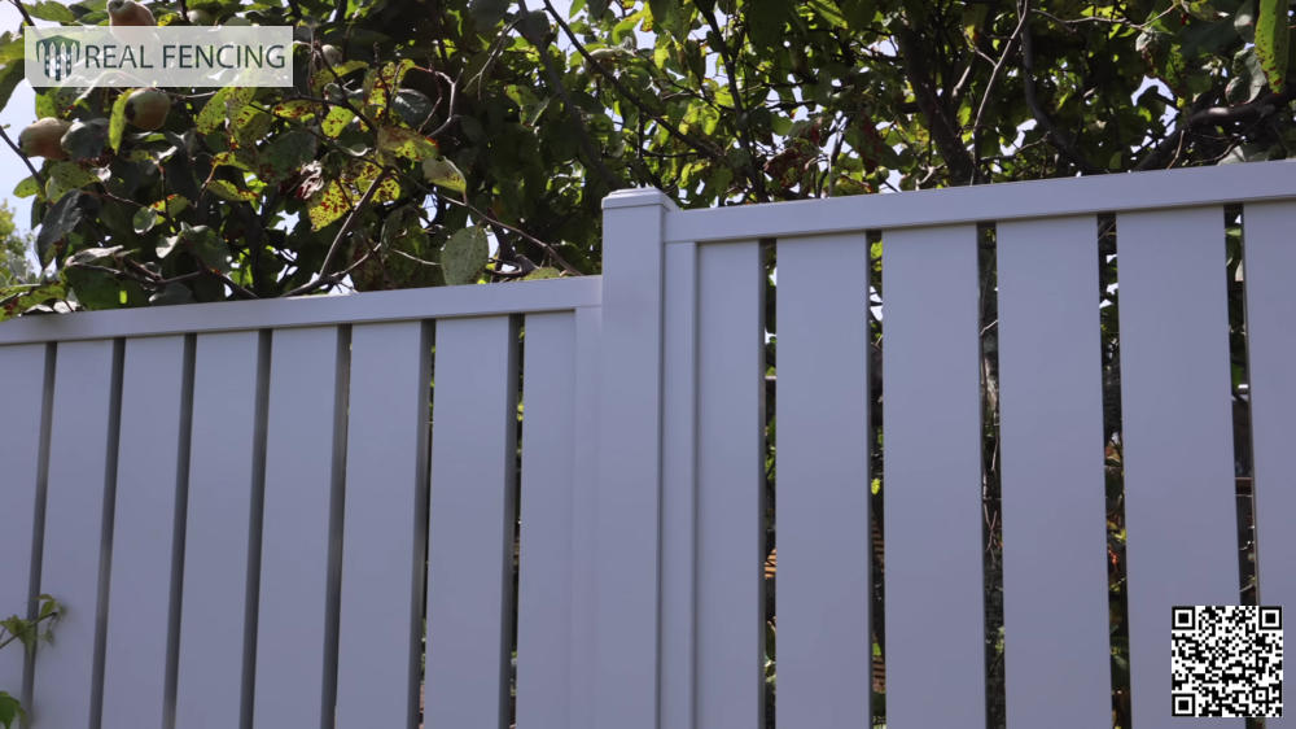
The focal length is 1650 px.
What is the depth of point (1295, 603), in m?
2.91
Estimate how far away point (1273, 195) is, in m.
2.99
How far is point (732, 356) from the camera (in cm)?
330.9
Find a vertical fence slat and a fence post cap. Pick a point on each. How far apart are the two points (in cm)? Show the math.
Vertical fence slat: pixel (933, 479), depth ≈ 313.2 cm
Fence post cap: pixel (638, 199), depth ≈ 341.9 cm
Gap across the image ≈ 79.6 cm
Depth gap = 341.9 - 313.2 = 28.7 cm
Straight-line distance = sqrt(gap across the image^2 + depth gap^2) = sqrt(79.6^2 + 28.7^2) = 84.6 cm
